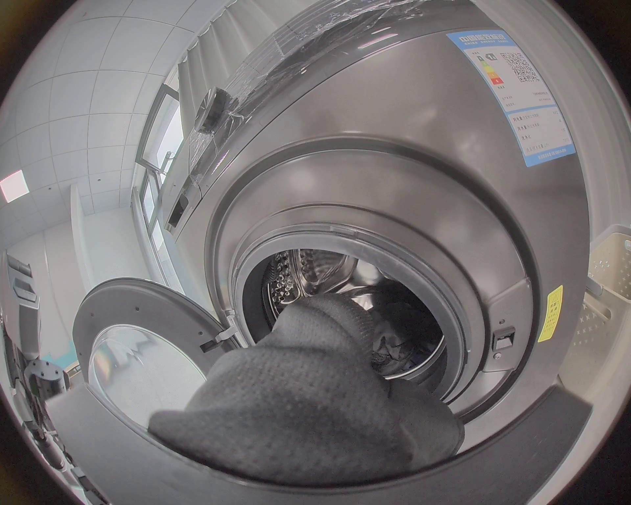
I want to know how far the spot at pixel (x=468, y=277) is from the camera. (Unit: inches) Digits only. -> 3.9
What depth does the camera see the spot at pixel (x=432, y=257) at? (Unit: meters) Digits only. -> 0.108
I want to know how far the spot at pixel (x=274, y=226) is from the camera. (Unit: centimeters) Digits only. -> 16.6
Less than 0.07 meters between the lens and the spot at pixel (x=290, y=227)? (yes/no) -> No
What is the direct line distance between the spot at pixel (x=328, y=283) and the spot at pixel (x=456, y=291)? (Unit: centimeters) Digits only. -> 41.0
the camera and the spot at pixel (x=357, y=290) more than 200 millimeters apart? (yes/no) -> Yes
